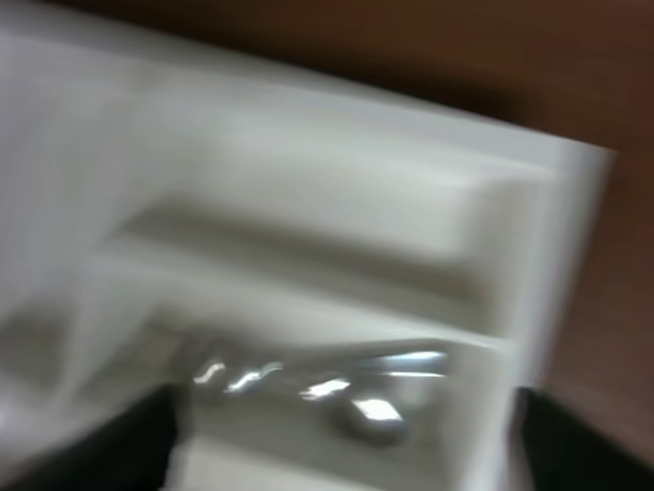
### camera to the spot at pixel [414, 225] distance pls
Its depth is about 29.1 cm.

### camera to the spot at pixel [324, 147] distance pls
Its depth is about 28.6 cm.

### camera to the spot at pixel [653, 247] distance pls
Its depth is about 27.6 cm.

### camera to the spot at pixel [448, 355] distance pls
Its depth is about 28.7 cm.

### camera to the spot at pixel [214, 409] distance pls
Its depth is about 29.3 cm.

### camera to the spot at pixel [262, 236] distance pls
Its depth is about 30.2 cm.

